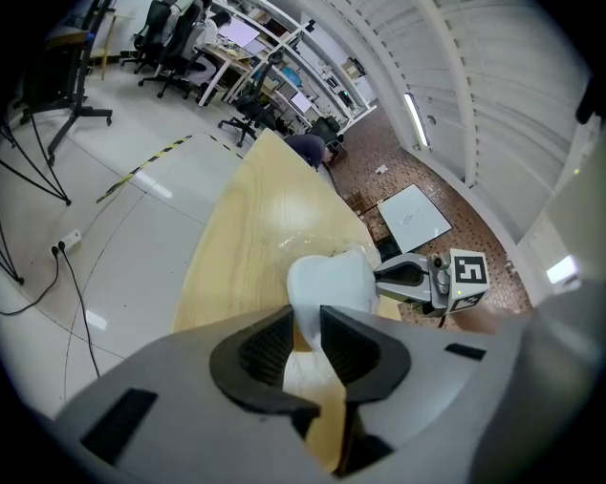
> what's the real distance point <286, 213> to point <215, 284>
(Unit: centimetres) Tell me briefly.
About 13.1 cm apart.
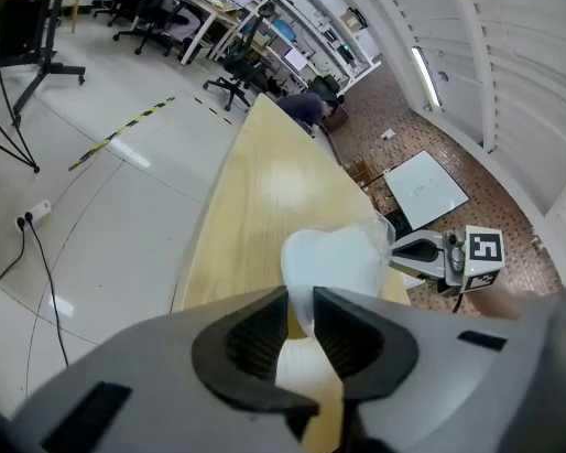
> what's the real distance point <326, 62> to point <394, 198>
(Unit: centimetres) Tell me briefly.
About 253.1 cm apart.
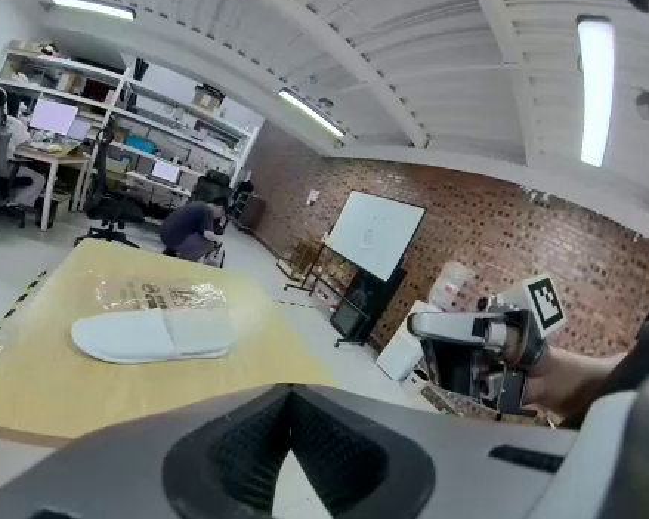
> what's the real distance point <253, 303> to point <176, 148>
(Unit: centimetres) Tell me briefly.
About 448.6 cm apart.
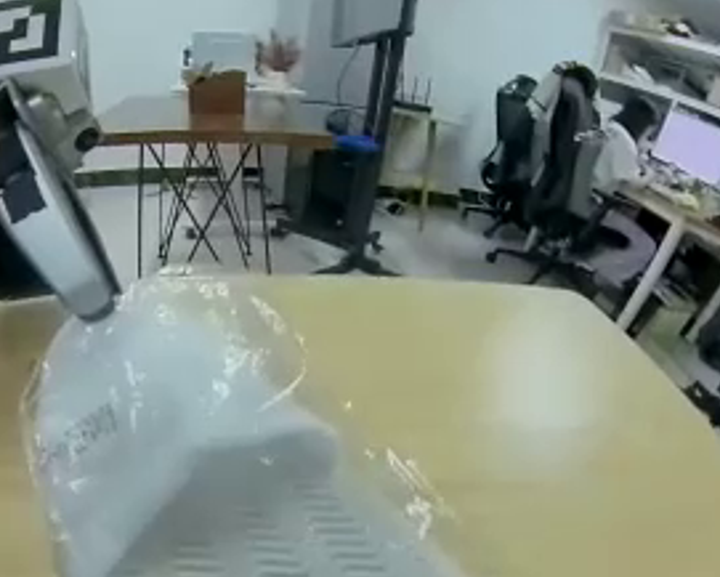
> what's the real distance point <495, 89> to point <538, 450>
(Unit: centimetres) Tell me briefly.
About 330.8 cm apart.
